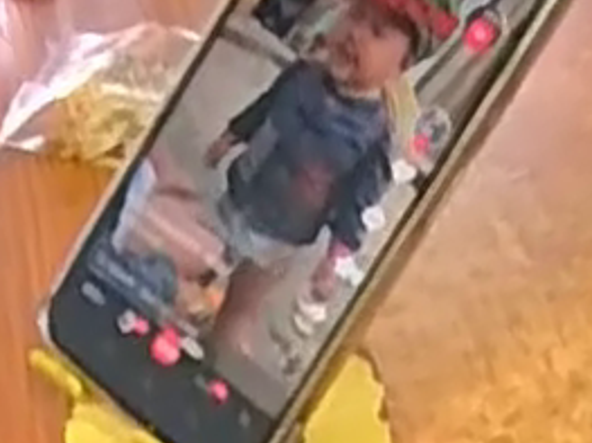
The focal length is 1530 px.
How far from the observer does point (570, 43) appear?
0.648m

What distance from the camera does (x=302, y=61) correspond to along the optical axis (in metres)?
0.389

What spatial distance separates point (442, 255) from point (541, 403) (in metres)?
0.073

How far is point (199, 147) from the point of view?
1.314 ft

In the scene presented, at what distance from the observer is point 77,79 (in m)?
0.553

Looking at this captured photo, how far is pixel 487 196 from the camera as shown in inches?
21.59

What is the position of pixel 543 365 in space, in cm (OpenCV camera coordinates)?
(7.6, 4.4, 47.7)

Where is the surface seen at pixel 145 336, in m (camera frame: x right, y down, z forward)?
(-0.039, 0.030, 0.399)

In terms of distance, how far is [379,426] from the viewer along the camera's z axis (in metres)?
0.448

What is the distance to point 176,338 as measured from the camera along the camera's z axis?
396 mm

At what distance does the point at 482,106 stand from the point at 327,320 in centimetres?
6.4

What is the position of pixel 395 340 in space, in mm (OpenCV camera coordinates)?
(31, 37, 481)

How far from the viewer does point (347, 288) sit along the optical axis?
37.5cm

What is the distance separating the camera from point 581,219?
539mm
